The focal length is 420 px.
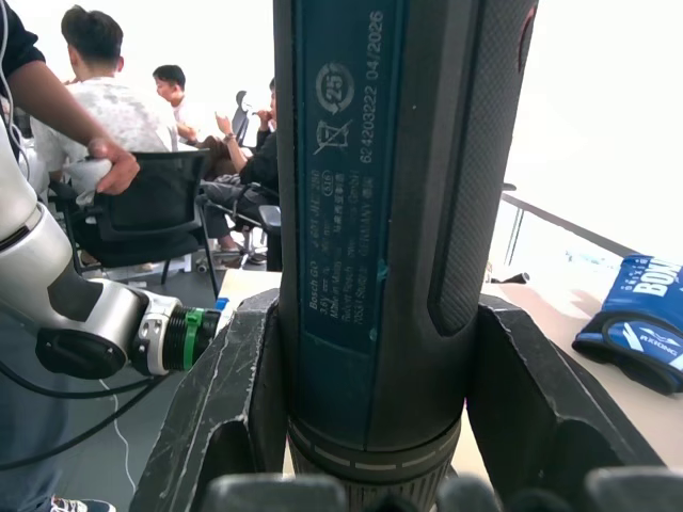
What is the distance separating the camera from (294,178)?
0.206 feet

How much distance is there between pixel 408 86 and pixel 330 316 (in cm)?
3.5

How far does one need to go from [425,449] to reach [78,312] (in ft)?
1.09

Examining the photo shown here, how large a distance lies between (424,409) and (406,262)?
2.9 cm

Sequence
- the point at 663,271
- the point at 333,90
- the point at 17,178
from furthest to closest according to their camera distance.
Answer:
the point at 663,271
the point at 17,178
the point at 333,90

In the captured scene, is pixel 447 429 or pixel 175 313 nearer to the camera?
pixel 447 429

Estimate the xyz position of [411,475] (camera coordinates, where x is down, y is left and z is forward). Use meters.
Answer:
(0.041, -0.012, 0.077)

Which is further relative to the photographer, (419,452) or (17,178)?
(17,178)

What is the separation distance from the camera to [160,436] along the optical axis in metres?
0.06

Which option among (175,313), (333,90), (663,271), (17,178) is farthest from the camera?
(663,271)

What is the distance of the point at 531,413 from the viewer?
61 mm

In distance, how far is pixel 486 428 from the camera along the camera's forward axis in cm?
7.5

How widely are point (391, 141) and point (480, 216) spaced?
0.02 metres

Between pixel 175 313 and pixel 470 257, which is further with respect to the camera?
pixel 175 313

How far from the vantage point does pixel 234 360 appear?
6.4 cm

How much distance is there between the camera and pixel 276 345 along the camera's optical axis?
0.241ft

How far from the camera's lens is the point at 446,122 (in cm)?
5.5

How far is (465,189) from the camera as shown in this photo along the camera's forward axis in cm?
5.9

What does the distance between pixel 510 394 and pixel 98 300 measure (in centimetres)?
35.0

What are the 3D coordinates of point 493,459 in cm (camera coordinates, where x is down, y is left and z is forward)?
(3.6, -2.6, 7.2)

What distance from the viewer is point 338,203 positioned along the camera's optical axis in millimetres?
60

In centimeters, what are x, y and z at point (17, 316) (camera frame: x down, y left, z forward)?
(4.8, 24.5, 31.1)
